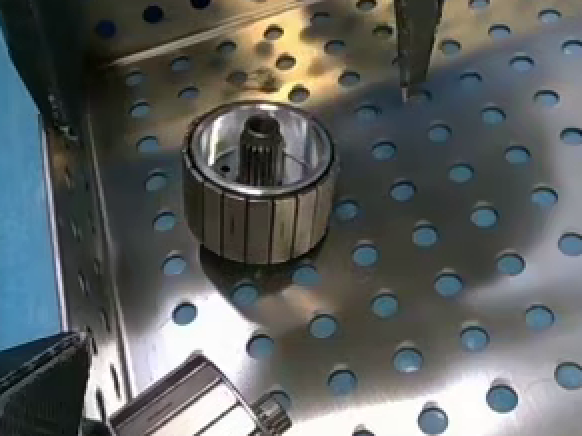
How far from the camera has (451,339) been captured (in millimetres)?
169

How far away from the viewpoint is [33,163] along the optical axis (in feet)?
0.758

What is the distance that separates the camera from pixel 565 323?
0.550ft

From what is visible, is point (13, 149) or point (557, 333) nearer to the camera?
point (557, 333)

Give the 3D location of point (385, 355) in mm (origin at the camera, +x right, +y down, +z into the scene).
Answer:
(20, 30, 169)

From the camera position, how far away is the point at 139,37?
24.3cm

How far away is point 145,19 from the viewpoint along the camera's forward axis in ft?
0.785

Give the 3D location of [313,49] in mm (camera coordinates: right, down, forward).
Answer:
(6, -49, 236)

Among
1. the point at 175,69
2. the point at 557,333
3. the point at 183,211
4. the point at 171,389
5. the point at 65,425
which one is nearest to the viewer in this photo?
the point at 65,425

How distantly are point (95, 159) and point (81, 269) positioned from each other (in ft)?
0.186

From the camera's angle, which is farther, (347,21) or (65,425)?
(347,21)

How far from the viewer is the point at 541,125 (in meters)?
0.203

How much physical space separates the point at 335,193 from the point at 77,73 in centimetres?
6.8

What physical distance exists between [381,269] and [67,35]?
87mm

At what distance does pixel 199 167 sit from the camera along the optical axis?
0.172 m

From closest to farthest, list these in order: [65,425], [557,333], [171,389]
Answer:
[65,425], [171,389], [557,333]

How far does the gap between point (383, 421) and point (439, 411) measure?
12 mm

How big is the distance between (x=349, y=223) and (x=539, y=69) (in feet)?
0.234

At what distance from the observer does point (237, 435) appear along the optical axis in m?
0.131

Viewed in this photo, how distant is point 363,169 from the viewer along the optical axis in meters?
0.202

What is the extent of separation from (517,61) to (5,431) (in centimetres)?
18.4

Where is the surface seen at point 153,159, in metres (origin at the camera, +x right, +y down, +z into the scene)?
(-0.038, -0.016, 0.216)

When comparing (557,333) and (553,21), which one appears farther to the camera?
(553,21)
